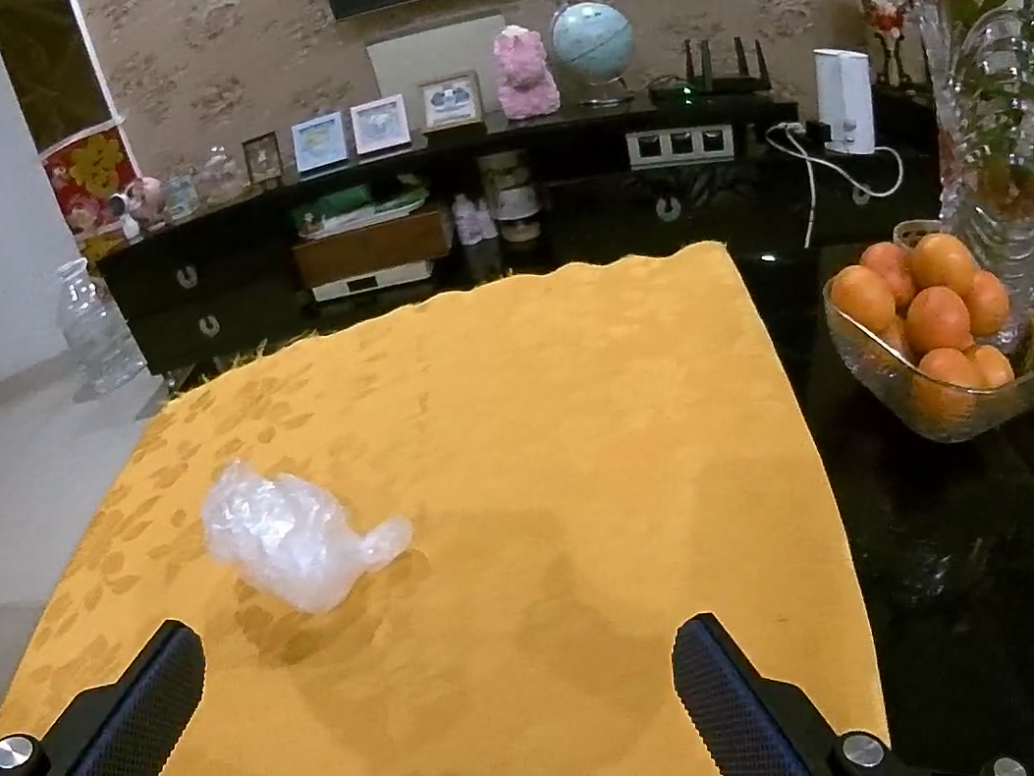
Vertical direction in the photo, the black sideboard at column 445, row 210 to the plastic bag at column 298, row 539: down.
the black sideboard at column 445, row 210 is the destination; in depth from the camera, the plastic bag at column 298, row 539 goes farther
